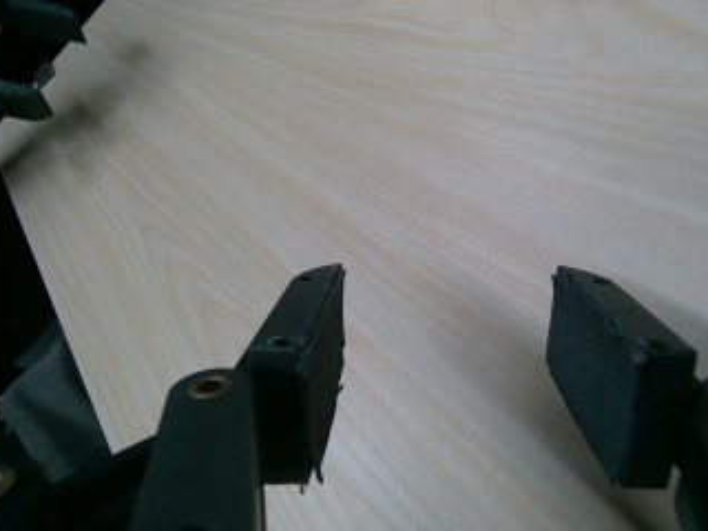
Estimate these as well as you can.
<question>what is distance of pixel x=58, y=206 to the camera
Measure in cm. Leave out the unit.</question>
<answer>35.4</answer>
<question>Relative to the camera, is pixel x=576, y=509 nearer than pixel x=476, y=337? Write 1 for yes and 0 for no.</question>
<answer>1</answer>
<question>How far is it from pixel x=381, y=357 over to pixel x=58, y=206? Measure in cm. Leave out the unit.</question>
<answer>29.9</answer>
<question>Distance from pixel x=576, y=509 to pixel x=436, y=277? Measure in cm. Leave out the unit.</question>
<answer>7.7</answer>
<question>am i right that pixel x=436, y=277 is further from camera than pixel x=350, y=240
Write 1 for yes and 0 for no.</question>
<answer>0</answer>
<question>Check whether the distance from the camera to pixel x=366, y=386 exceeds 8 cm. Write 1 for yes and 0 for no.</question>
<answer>1</answer>
